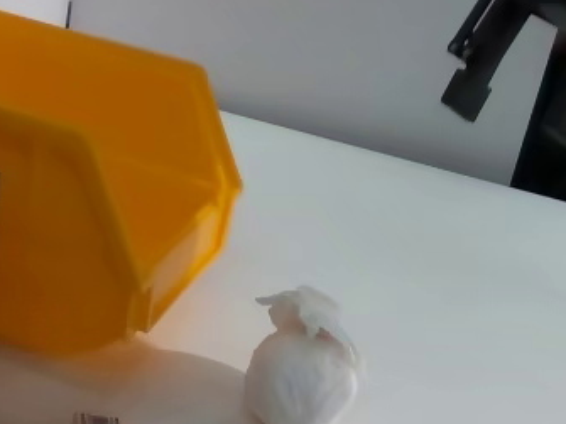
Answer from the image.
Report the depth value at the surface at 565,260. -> Roughly 28.2 in
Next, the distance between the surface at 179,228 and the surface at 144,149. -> Roughly 3.0 in
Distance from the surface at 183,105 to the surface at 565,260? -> Roughly 12.2 in
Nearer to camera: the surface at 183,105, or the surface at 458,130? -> The surface at 183,105
